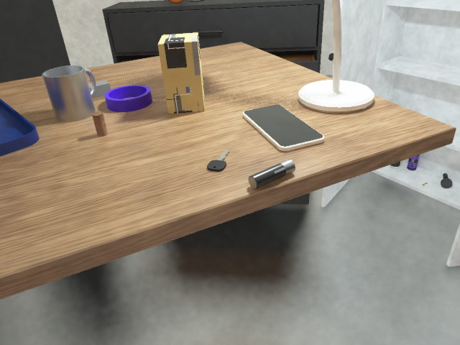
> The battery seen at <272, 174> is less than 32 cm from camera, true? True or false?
false
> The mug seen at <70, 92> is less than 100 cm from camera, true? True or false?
true
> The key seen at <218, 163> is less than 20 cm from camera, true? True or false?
false
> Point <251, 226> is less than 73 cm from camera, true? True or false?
false
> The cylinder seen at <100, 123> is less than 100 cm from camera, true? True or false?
true
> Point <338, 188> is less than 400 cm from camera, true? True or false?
true
